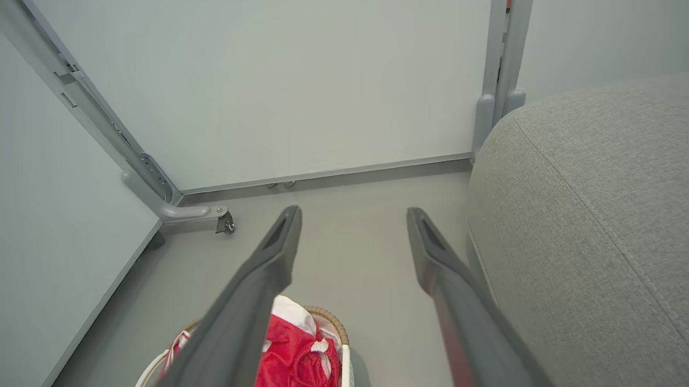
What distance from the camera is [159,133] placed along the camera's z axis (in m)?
0.74

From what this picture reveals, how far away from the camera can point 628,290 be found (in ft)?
0.60

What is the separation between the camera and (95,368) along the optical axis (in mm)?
571

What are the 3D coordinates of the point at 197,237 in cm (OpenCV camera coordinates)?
(-45.6, 14.1, 82.1)

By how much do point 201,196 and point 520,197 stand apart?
986 millimetres

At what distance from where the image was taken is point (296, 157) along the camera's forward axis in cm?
77.1

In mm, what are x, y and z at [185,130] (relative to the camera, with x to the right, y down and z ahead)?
(-443, -174, 734)

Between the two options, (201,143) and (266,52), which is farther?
(201,143)

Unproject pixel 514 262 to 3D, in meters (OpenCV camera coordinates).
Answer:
(0.200, 0.082, 0.307)

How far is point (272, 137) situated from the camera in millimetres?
732

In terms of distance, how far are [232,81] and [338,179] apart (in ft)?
1.37

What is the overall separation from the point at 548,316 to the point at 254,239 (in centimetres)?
68.1

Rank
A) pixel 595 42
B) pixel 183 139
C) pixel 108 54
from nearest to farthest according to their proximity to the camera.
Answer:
pixel 595 42 < pixel 108 54 < pixel 183 139

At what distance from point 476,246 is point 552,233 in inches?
8.12

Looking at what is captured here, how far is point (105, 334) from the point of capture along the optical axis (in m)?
0.63

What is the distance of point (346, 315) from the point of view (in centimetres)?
53.9

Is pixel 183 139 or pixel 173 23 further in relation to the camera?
pixel 183 139

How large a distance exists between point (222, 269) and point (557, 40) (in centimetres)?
94.6

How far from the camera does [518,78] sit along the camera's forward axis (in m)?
0.59

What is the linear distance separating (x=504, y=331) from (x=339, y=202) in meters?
0.74

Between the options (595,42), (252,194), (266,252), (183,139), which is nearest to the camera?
(266,252)

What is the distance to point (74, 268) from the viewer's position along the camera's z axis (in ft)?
1.81

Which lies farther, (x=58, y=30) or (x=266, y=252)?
(x=58, y=30)
